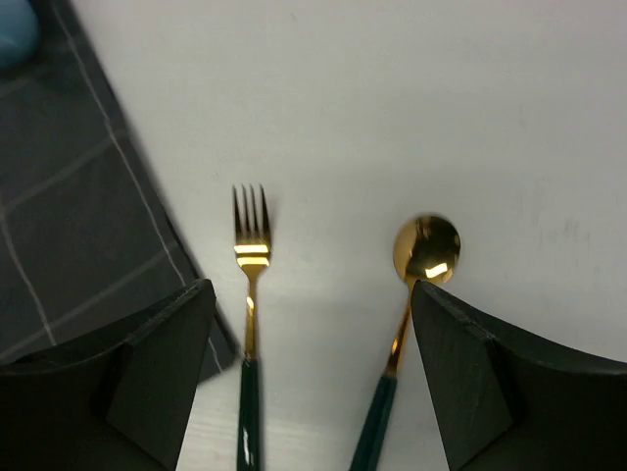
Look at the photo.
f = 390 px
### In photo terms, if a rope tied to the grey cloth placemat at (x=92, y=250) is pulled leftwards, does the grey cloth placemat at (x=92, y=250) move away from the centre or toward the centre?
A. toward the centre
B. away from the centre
B

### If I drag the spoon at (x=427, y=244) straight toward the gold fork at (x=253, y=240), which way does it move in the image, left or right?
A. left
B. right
A

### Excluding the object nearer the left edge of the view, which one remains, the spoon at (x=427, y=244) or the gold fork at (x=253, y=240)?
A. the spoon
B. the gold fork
A

